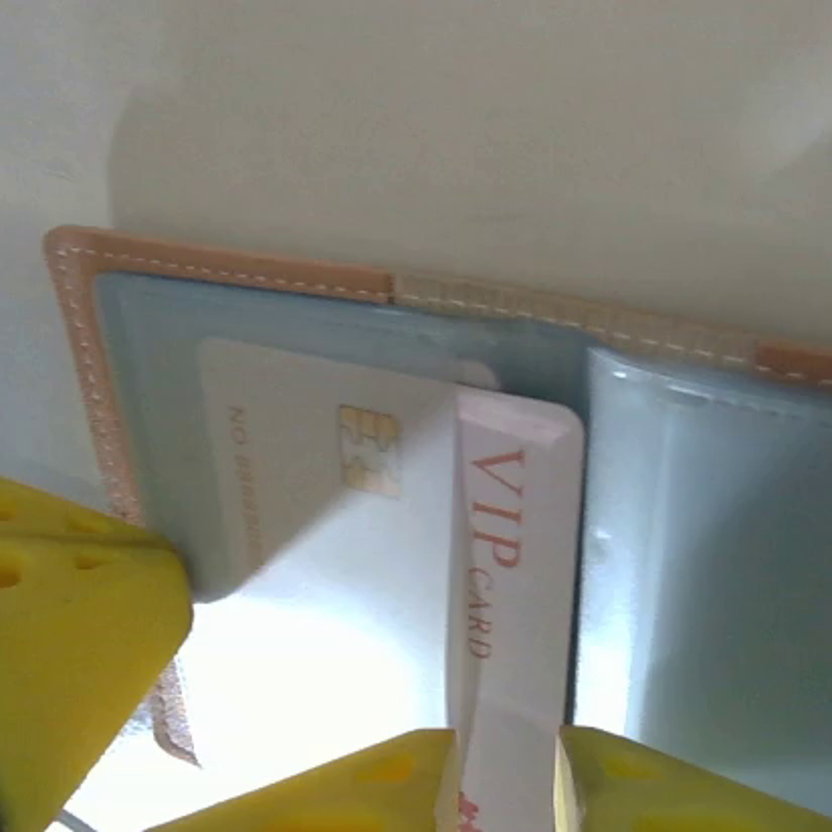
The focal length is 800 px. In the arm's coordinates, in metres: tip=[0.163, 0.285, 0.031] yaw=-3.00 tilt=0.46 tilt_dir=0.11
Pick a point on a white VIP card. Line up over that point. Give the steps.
White VIP card: pixel (511, 586)
Spot straight below the gripper: (547, 709)
Offset right in the image ≈ -0.005 m
Offset up in the image ≈ 0.017 m
Image right, in the arm's axes = (cos(yaw), sin(yaw)) = (cos(-3.00), sin(-3.00)) = (-0.990, -0.141)
Image up, in the arm's axes = (-sin(yaw), cos(yaw)) = (0.141, -0.990)
Move = offset right × image right + offset up × image up = -0.005 × (-0.990, -0.141) + 0.017 × (0.141, -0.990) = (0.007, -0.016) m
New position = tip + move = (0.163, 0.285) + (0.007, -0.016) = (0.170, 0.269) m
Distance to move = √(0.007² + (-0.016)²) = 0.017 m
Lined up already (within 0.02 m)? 0.017 < 0.02, so yes
